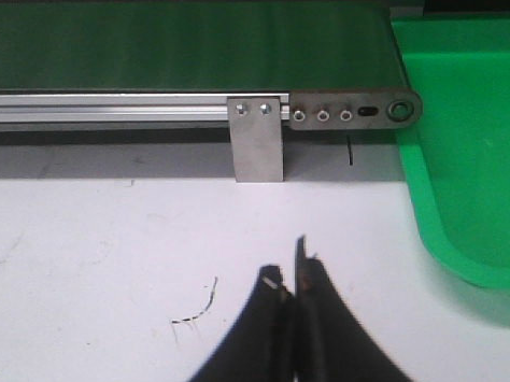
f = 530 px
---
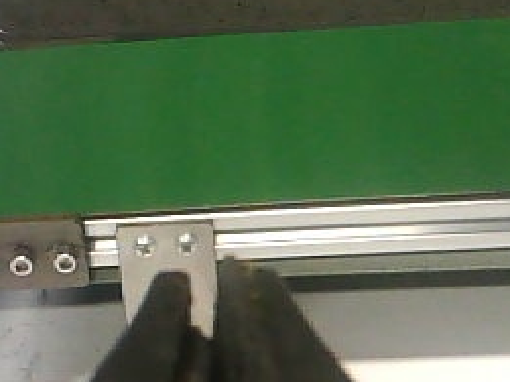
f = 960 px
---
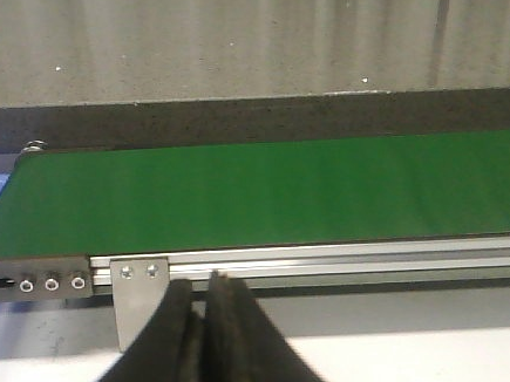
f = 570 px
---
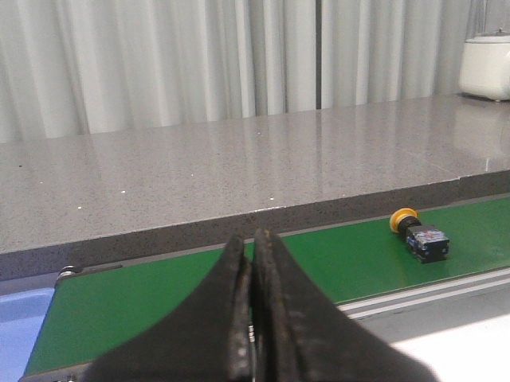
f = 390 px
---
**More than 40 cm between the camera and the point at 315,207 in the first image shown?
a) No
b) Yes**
a

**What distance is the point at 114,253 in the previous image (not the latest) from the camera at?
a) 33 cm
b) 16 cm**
a

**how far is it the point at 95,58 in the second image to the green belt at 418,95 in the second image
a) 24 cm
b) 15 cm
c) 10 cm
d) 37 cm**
b

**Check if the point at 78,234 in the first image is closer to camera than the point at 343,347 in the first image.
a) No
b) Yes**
a

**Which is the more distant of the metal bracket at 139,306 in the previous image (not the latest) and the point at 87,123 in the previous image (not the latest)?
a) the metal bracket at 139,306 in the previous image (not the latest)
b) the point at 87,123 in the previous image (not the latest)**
b

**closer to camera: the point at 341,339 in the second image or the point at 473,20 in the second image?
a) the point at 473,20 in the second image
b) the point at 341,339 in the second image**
b

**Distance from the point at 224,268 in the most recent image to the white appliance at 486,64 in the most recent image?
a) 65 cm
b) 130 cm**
b

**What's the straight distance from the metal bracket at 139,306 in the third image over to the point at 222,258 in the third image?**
6 cm.

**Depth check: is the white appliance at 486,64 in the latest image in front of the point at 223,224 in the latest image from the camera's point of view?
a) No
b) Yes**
a

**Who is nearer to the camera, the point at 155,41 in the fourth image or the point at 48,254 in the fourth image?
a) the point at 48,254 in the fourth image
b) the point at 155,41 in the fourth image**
a

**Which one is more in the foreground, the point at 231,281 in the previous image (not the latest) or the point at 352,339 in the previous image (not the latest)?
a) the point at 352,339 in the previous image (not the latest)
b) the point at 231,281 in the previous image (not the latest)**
b

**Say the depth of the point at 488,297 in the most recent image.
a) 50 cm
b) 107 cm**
a

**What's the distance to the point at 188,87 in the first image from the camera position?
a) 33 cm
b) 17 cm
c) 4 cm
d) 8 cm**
a

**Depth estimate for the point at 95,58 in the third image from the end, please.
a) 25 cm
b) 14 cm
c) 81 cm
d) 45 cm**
d

